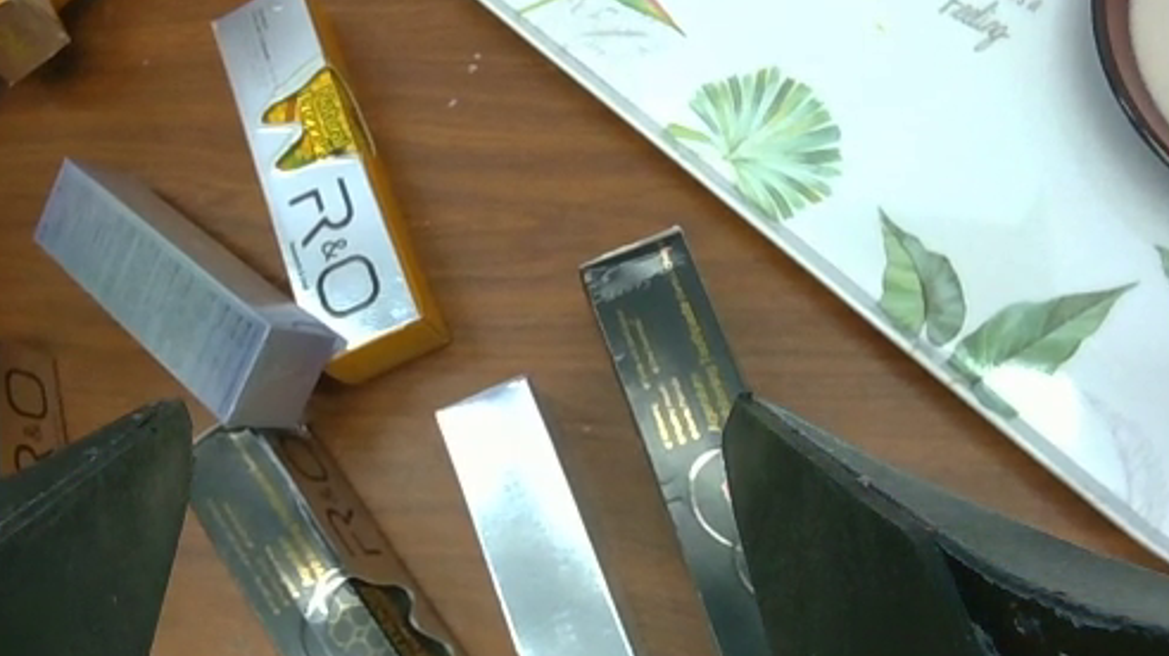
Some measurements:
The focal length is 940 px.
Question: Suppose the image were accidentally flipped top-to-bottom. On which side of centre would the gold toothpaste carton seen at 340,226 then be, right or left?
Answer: left

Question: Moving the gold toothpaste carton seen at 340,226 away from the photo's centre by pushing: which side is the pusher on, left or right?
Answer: right

